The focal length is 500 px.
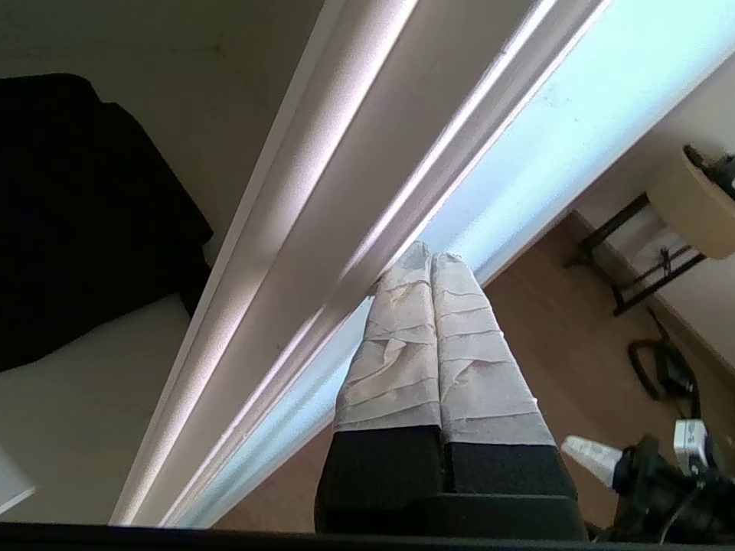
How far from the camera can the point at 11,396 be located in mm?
450

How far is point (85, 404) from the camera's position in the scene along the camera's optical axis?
1.553 feet

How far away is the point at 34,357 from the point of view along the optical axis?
0.476 m

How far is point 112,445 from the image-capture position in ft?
1.523

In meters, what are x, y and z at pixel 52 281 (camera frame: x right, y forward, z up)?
(-0.316, 0.513, -0.006)

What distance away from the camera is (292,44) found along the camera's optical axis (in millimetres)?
849

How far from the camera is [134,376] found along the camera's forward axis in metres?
0.512

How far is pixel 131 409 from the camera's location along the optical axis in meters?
0.491

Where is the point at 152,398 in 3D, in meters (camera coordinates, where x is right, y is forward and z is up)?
(-0.213, 0.506, -0.122)

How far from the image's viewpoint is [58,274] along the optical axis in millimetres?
518

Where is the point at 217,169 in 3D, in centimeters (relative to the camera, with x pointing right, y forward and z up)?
(-22.3, 76.4, 15.9)

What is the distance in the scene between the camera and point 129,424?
1.582 ft
